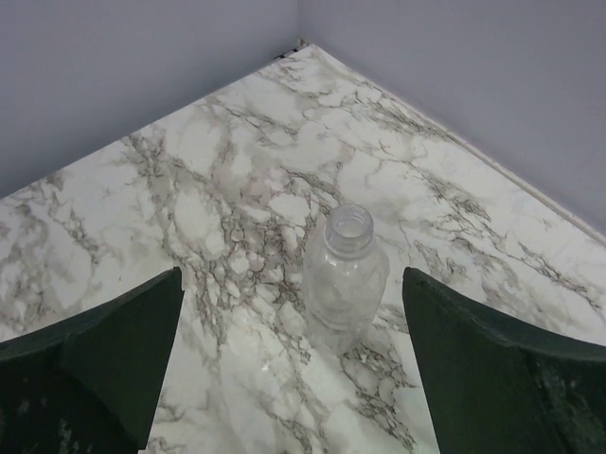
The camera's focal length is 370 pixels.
> Straight-line distance, the point at (321,160) to the point at (329,293)? I need it in metres. Tell me briefly.
roughly 0.30 m
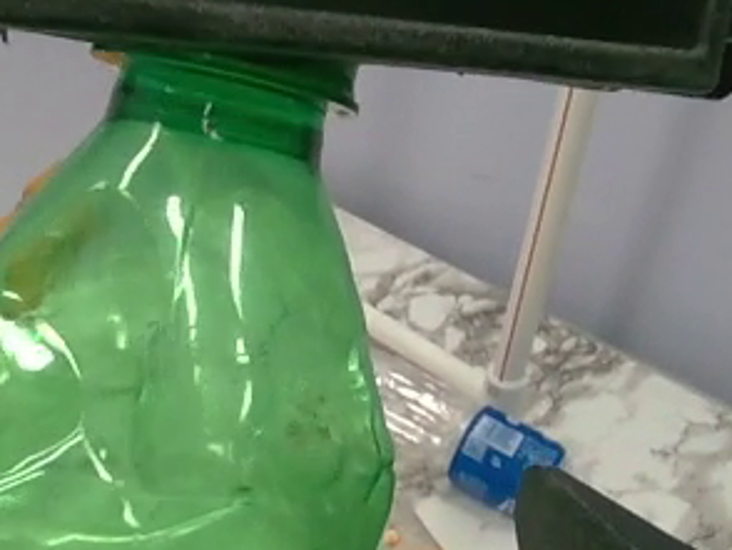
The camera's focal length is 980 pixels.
> Straight-line distance, the point at (43,294) to the point at (26,73)? I need it in metres. Tell me briefly.
roughly 0.75 m
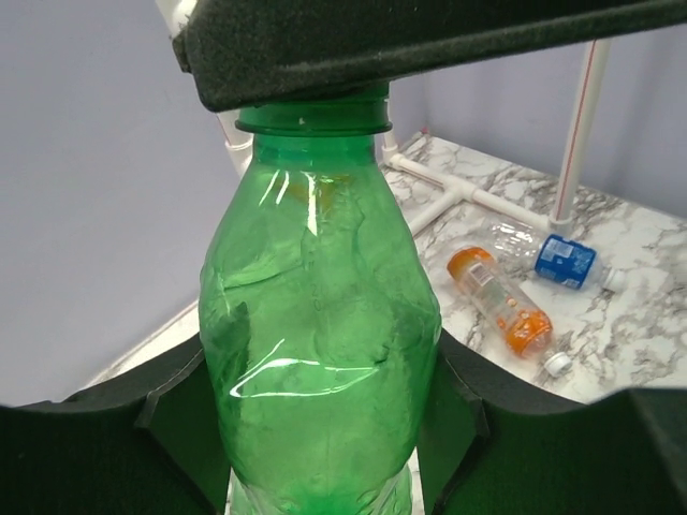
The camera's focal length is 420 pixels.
> Straight-line distance, the point at (133,364) to the point at (260,25)? I need it in metres. Tell me briefly.
roughly 0.74 m
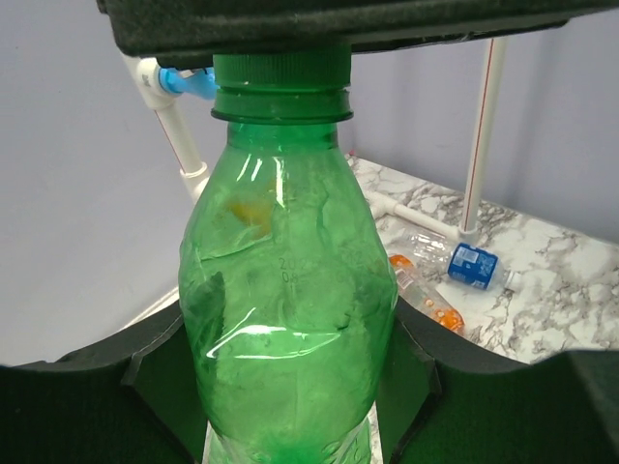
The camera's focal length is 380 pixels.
> Straight-line distance, the point at (73,319) to the point at (384,39)? I need it in metres. Tell me briefly.
roughly 0.74 m
